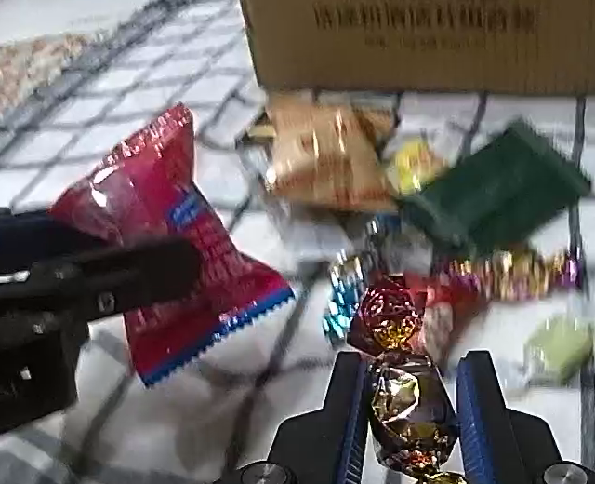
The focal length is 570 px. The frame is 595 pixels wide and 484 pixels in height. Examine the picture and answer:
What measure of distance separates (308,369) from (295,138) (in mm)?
108

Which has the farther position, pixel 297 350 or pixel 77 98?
pixel 77 98

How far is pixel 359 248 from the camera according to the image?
0.233 metres

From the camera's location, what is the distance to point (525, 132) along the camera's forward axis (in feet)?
0.850

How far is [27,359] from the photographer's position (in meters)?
0.099

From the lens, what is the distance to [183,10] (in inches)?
24.01

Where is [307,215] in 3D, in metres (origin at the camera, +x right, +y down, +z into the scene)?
(0.004, -0.012, 0.256)

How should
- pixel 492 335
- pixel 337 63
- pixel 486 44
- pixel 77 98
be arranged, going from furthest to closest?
pixel 77 98
pixel 337 63
pixel 486 44
pixel 492 335

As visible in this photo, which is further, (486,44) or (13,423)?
(486,44)

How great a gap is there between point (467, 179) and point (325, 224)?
0.066 metres

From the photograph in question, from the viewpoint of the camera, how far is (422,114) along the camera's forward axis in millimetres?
330

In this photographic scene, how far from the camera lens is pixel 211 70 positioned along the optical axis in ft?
1.468

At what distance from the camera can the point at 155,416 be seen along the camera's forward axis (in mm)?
208

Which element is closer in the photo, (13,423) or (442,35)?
(13,423)

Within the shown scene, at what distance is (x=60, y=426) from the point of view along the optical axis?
21.3cm

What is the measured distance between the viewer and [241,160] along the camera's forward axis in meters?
0.331

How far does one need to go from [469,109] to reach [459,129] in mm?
25

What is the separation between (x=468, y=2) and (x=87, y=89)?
343 millimetres

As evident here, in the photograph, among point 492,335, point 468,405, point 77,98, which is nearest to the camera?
point 468,405

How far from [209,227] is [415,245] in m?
0.104

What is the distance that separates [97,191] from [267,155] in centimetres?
14.2

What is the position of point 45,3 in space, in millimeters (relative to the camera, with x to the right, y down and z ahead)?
(-468, -407, 890)

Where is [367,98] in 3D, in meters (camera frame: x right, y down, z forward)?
(0.044, -0.092, 0.359)
